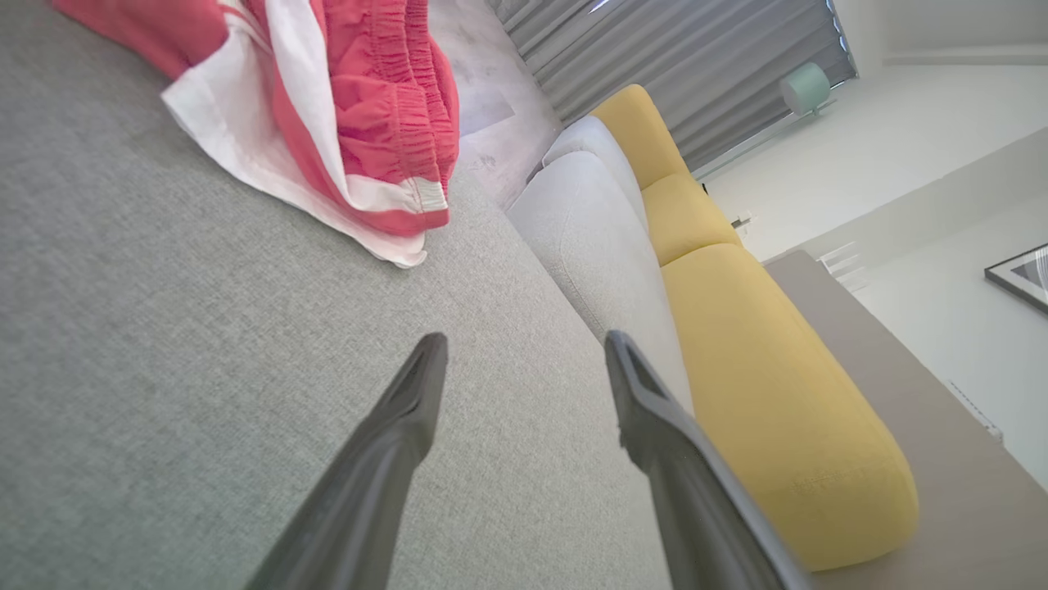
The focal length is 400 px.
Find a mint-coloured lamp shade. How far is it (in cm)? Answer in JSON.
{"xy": [806, 84], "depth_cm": 255.3}
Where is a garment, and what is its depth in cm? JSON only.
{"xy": [347, 84], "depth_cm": 19.0}
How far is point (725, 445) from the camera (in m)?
0.853
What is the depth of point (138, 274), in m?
0.124
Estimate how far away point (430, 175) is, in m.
0.198
